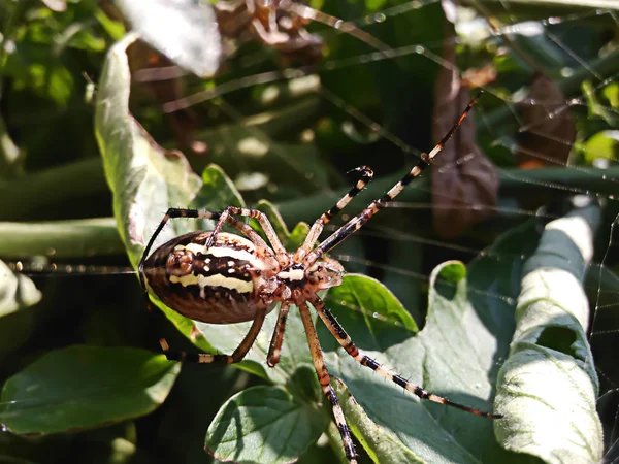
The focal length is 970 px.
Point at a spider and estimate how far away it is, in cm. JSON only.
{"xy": [268, 283], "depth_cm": 10.5}
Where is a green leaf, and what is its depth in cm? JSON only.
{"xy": [136, 162], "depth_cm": 9.6}
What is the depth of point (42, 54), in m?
0.125
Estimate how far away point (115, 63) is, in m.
0.105
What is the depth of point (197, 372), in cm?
10.1
